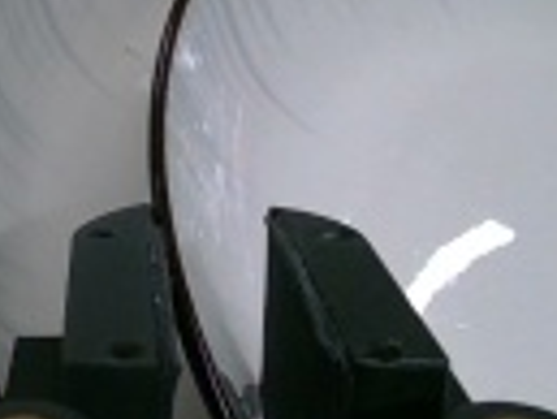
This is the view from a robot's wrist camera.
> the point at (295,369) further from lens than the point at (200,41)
Nope.
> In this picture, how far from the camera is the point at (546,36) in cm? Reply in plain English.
The range from the camera to the point at (546,36) is 19.3 cm.
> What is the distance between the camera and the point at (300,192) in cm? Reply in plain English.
From where the picture was taken, the point at (300,192) is about 15.7 cm away.
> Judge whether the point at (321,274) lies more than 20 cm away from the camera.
Nope.
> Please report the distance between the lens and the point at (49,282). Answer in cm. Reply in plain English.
The range from the camera to the point at (49,282) is 11.2 cm.
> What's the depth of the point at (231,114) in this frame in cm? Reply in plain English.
The scene depth at the point at (231,114) is 14.6 cm.
